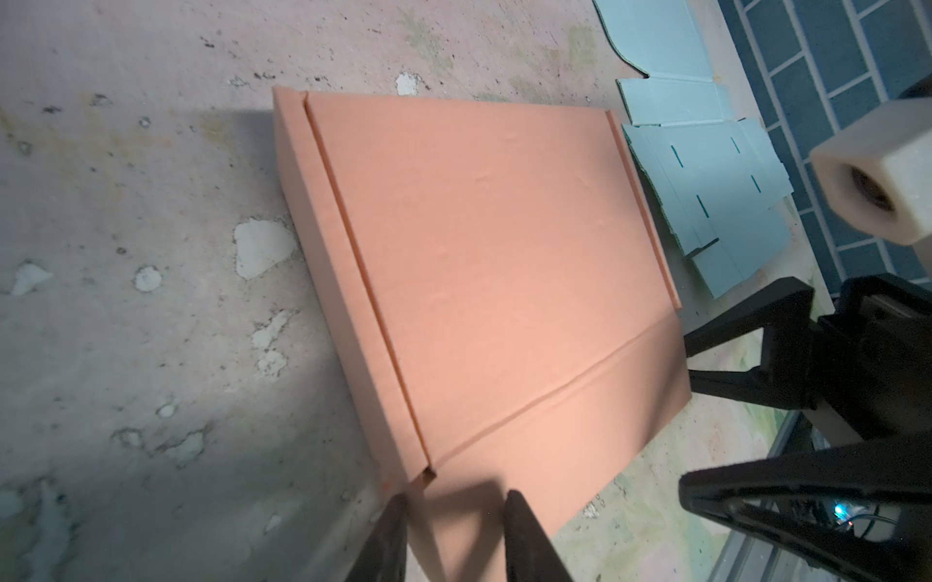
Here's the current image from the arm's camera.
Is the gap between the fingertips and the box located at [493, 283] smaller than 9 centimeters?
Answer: Yes
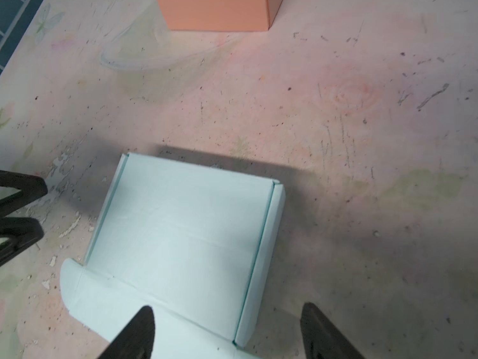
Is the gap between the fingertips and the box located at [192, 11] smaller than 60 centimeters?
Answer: Yes
